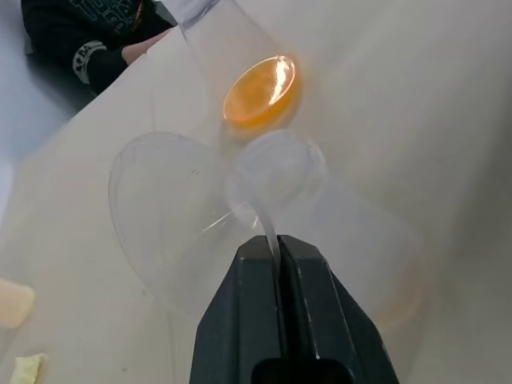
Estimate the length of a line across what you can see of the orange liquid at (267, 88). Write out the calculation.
Real span ≈ 8.4 cm
Edge pixels: (232, 123), (294, 62)
Span in pixels = √((294 - 232)² + (123 - 62)²) = 87 px
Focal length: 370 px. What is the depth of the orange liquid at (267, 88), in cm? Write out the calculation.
Depth = focal length · real span / span in pixels = 370 · 8.4 / 87 = 35.7 cm
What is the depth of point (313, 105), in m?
0.324
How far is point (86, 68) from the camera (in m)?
0.982
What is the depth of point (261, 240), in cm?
8.8
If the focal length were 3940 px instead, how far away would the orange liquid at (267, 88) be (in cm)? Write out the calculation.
Depth = focal length · real span / span in pixels = 3940 · 8.4 / 87 = 380.4 cm
